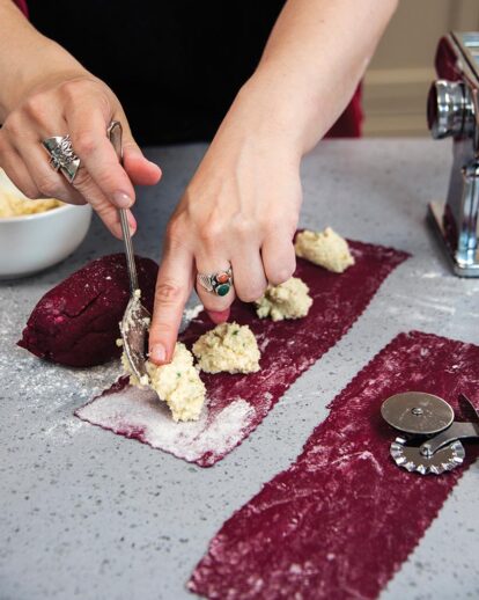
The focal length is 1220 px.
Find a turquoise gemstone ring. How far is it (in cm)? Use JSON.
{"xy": [216, 282], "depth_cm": 83.3}
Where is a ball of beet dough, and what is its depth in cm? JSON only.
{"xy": [87, 313], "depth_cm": 85.2}
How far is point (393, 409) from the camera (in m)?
0.802
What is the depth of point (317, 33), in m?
0.903
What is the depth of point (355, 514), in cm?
73.8
